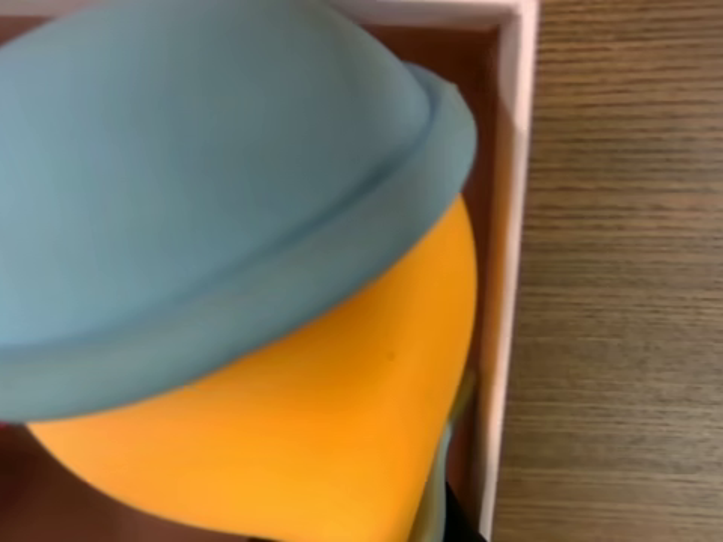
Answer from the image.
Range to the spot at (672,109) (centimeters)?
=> 13.4 centimeters
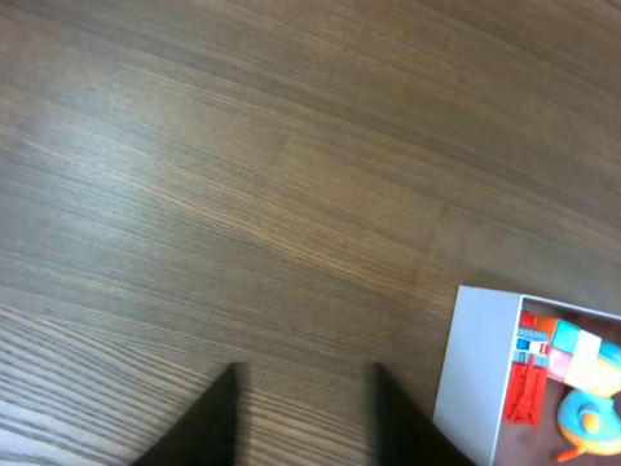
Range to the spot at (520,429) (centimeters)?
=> 40.8 centimeters
